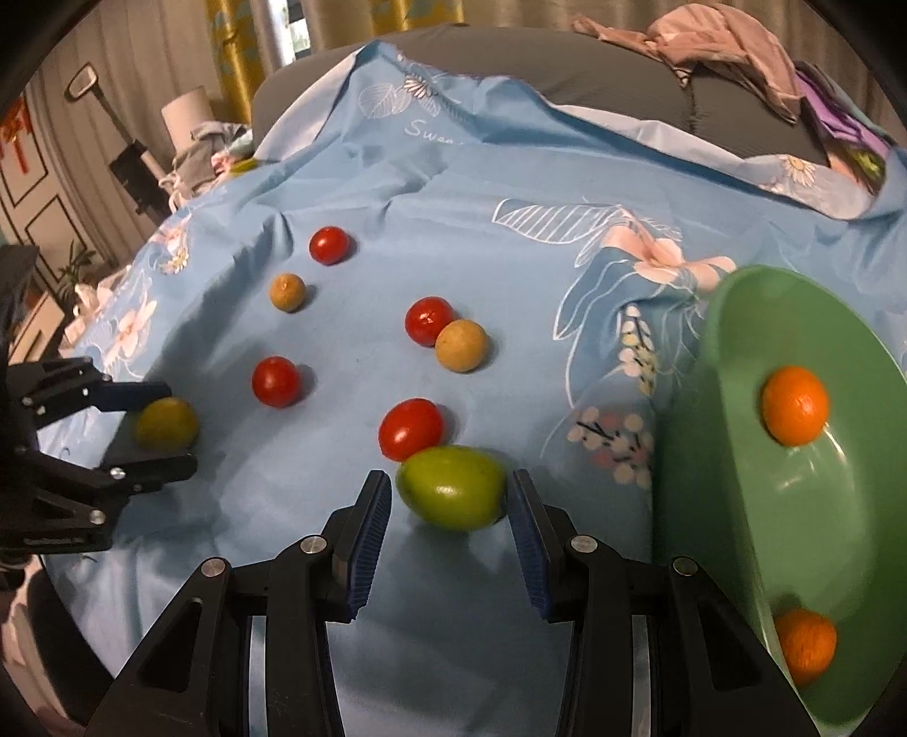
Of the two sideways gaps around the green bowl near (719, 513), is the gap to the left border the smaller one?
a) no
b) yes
a)
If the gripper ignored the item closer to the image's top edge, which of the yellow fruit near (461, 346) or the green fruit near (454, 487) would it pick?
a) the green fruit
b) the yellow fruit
a)
